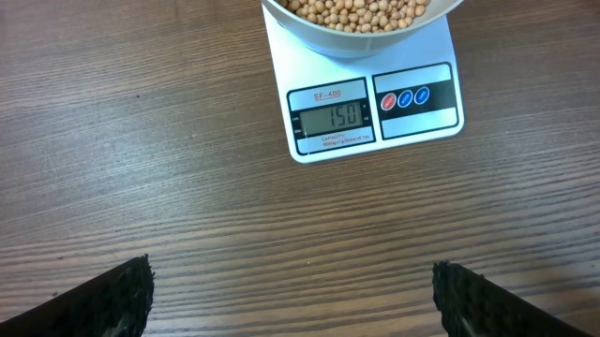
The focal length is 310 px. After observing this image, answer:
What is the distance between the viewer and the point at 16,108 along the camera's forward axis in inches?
11.02

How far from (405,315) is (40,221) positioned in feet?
1.121

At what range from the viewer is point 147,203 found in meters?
0.275

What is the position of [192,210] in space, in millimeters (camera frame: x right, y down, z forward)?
(-98, 37, 274)

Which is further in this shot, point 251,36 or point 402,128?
point 251,36

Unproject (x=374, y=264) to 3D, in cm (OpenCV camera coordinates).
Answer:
(6.5, 8.5, 27.1)

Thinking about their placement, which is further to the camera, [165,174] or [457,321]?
[165,174]

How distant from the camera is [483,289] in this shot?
76mm

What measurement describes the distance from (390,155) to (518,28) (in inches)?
6.65

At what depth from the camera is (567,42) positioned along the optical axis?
277 mm

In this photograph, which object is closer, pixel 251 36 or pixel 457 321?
pixel 457 321

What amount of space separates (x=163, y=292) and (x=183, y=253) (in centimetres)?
4.0

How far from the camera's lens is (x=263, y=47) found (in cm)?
28.0

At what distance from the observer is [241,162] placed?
0.275 m

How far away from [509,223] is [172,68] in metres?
0.337

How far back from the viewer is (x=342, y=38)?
0.588 feet

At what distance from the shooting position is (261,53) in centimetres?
27.9

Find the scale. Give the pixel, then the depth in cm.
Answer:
(376, 106), 25.7 cm
